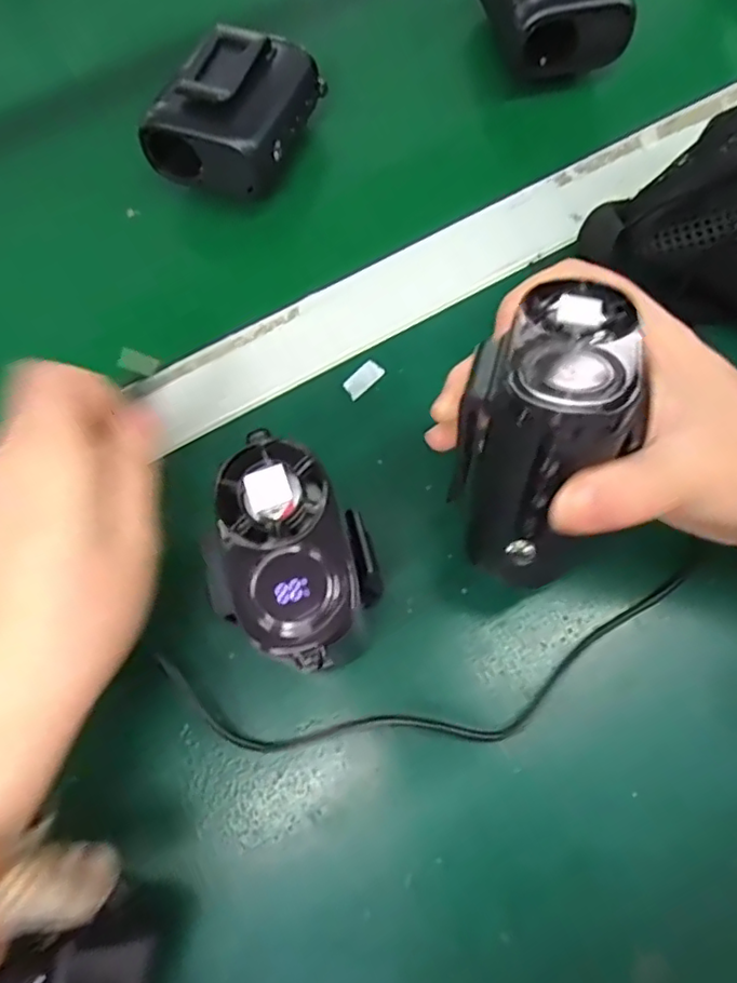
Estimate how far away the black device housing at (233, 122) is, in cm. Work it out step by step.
Edge pixels: (274, 35), (190, 184)
Real size ≈ 8.7 cm
Size in pixels = √((274 - 190)² + (184 - 35)²) = 171 px
Focal length ≈ 640 px
Distance from the camera = focal length · real size / size in pixels = 640 · 8.7 / 171 = 32.6 cm
